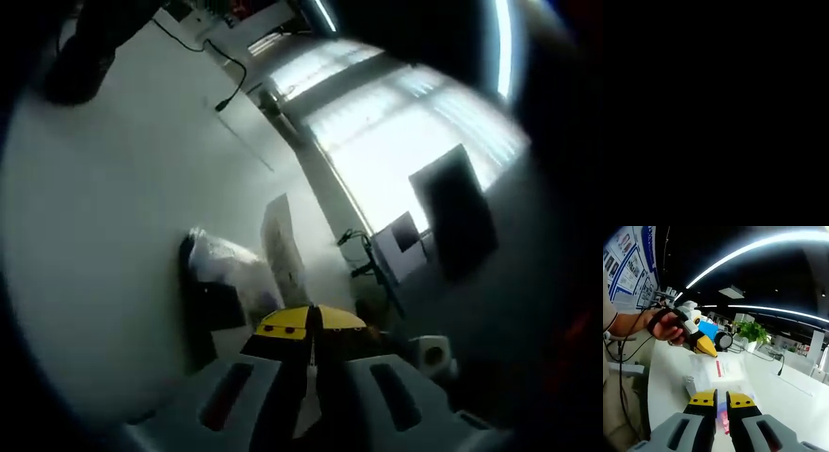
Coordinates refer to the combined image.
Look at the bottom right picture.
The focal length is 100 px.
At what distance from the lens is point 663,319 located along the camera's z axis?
23.3 centimetres

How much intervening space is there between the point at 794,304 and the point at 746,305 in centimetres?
231.8

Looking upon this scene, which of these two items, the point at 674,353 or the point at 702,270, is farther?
the point at 702,270

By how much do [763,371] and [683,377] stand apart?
0.416m

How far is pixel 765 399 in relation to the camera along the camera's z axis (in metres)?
0.222

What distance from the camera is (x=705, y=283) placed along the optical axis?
427.8cm

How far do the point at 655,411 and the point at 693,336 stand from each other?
166 millimetres

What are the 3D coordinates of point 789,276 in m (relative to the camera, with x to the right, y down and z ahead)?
(1.815, -1.627, 1.650)

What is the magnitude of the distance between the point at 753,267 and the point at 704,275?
1828 millimetres

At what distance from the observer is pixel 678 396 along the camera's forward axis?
170 millimetres

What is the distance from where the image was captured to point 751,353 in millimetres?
941

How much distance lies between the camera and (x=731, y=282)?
134.48 inches

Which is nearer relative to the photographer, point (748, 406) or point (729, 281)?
point (748, 406)

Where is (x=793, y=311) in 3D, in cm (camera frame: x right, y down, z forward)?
(294.4, -110.3, 286.2)

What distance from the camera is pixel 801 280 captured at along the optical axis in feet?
4.822

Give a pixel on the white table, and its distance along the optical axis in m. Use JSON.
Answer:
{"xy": [791, 400], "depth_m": 0.220}

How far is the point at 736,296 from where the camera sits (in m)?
4.205

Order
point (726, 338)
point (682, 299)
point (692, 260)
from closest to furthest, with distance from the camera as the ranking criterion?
point (726, 338)
point (692, 260)
point (682, 299)
